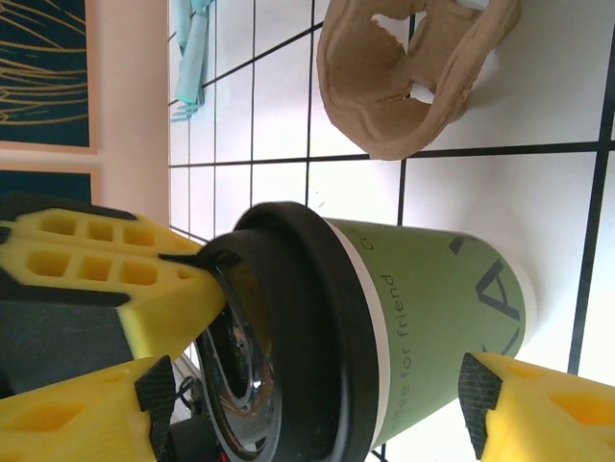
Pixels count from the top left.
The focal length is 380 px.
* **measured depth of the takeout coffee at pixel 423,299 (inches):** 4
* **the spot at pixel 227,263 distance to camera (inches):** 5
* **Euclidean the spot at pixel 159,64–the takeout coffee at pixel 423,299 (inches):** 28
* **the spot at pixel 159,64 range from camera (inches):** 26
